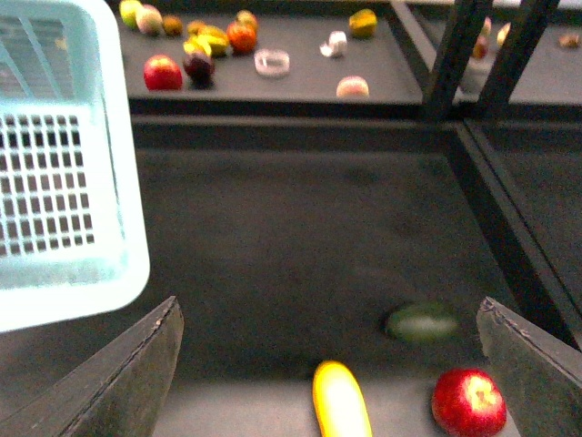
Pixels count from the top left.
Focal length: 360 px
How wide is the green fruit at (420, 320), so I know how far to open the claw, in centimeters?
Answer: Best guess: 5.4 cm.
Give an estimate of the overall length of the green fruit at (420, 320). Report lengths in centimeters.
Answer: It's about 9.6 cm long.
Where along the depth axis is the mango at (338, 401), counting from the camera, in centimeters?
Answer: Depth: 39.9 cm.
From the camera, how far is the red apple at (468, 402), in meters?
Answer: It's 0.396 m away.
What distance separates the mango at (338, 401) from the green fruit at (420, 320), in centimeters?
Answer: I'd say 15.2 cm.
